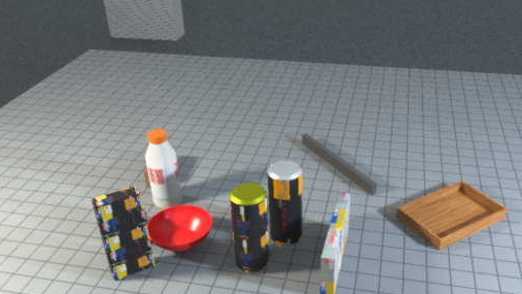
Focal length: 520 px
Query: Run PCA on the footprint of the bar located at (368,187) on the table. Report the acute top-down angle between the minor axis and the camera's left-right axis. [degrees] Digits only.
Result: 28
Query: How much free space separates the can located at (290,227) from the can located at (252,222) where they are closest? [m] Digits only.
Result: 0.026
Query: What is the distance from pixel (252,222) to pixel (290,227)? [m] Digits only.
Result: 0.100
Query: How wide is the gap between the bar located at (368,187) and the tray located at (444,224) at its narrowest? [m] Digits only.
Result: 0.074
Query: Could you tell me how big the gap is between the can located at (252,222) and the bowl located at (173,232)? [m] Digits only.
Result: 0.050
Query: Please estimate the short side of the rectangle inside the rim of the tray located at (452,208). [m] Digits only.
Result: 0.094
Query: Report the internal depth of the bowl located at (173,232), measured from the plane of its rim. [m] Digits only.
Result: 0.031
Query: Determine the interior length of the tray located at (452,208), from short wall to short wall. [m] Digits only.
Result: 0.147
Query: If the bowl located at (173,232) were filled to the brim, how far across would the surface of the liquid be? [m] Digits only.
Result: 0.101
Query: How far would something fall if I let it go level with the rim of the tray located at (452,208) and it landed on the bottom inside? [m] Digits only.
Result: 0.018
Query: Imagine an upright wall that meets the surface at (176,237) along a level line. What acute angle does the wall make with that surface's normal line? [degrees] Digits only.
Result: 0
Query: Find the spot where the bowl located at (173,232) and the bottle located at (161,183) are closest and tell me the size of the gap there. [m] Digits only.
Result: 0.050
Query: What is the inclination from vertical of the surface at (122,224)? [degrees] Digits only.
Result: 0
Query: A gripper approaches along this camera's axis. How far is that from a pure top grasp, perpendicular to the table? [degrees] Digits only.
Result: 60
